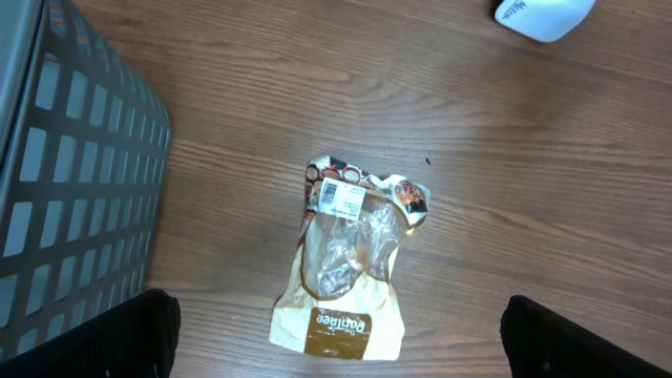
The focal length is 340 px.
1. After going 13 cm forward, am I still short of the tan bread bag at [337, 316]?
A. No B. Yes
B
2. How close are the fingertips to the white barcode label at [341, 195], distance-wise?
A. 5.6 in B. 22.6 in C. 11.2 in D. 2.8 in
C
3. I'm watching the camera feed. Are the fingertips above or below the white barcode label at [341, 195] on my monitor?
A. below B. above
A
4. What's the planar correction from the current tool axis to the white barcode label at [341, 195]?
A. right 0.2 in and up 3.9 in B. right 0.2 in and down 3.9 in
B
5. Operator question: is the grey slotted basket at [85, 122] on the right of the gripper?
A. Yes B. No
B
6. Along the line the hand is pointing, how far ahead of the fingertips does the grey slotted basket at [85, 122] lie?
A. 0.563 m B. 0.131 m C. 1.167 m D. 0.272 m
B
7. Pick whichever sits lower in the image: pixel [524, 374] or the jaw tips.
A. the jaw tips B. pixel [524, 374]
B
